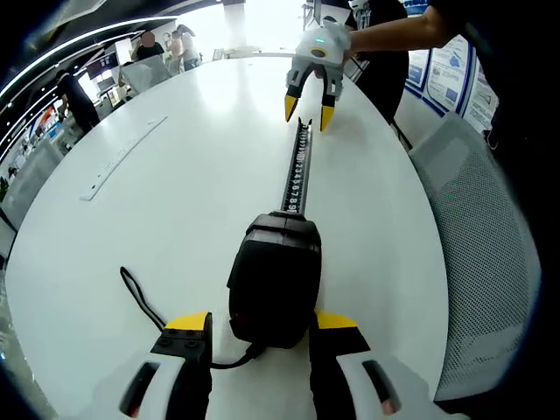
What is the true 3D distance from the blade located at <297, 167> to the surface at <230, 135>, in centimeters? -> 14.9 cm
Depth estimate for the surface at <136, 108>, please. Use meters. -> 0.501 m
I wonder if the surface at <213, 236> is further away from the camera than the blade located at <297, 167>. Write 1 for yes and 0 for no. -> 0
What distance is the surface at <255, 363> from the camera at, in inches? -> 4.7 in
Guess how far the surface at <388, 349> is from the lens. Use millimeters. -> 117 mm
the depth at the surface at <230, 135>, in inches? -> 11.6 in
